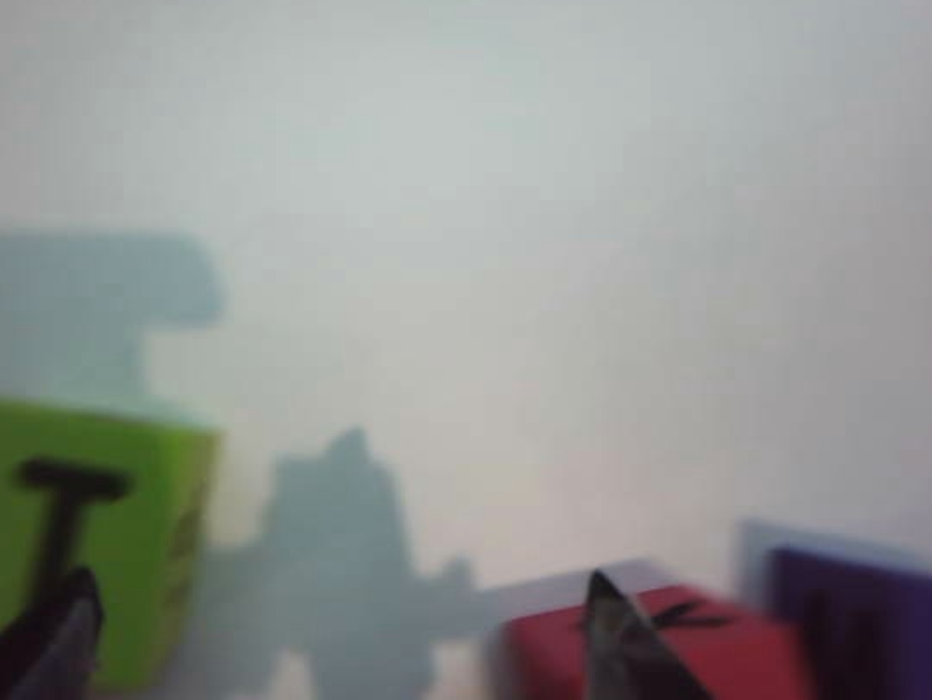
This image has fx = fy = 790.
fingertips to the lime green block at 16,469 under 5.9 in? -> Yes.
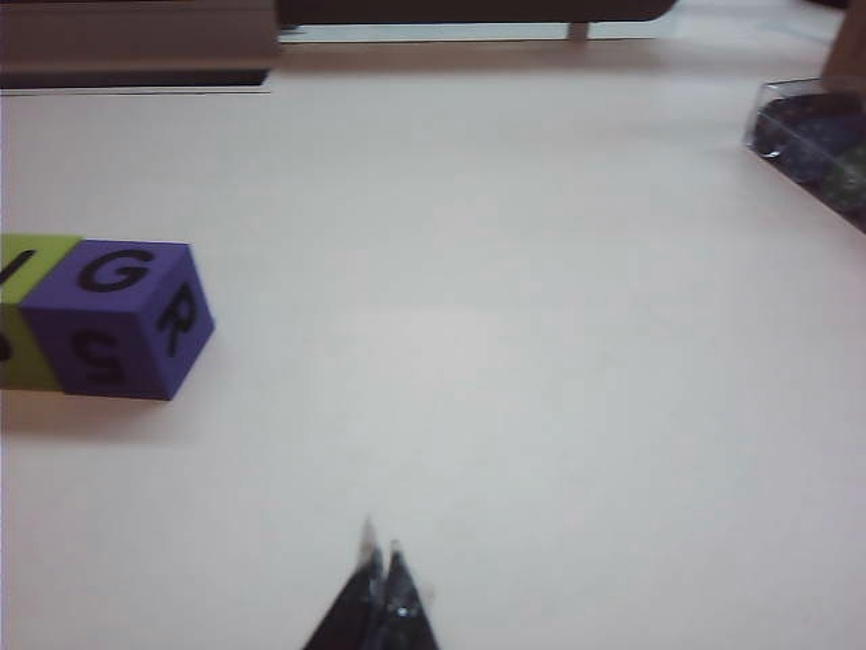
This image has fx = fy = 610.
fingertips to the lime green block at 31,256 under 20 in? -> Yes.
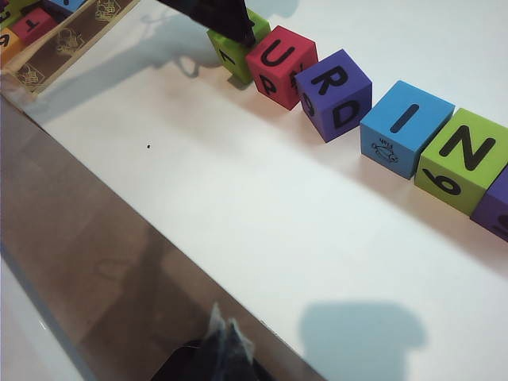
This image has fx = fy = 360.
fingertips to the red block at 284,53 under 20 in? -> Yes.
